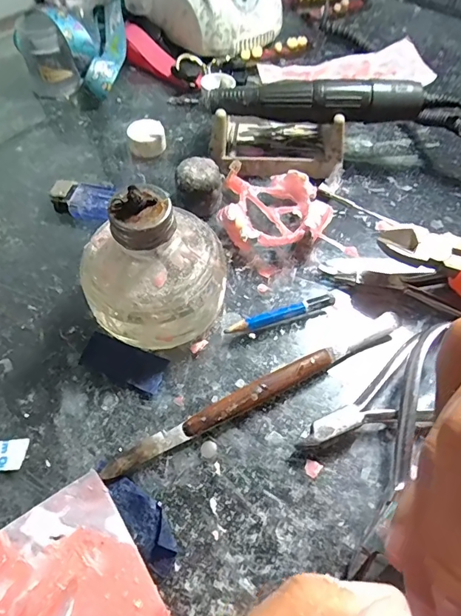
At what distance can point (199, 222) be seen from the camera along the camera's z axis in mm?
226

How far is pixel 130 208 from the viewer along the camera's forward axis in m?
0.186

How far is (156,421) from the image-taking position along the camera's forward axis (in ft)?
0.696

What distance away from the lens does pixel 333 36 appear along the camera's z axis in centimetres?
42.6

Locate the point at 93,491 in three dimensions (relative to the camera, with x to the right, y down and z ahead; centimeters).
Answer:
(-6.1, 8.1, 18.7)

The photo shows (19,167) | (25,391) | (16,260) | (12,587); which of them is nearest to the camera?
(12,587)

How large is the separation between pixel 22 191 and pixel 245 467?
0.817ft

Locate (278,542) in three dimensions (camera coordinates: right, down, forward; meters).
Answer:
(0.021, 0.104, 0.187)

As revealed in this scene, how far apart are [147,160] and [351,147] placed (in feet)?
0.530

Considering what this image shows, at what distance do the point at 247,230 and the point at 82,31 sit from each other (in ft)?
0.773

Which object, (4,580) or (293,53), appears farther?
(293,53)

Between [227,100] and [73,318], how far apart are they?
0.178 metres

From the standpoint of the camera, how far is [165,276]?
0.202 metres

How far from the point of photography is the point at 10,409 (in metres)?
0.214

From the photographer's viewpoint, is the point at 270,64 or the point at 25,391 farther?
the point at 270,64

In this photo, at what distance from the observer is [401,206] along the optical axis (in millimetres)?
299

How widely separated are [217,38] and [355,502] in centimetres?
39.3

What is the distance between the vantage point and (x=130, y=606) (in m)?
0.167

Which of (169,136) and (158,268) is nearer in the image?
(158,268)

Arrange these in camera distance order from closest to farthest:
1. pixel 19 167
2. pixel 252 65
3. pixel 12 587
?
pixel 12 587 → pixel 19 167 → pixel 252 65

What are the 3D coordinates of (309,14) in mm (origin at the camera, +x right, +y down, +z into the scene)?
(85, -317, 454)

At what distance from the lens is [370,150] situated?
32.9 centimetres

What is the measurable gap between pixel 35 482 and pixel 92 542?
0.134ft
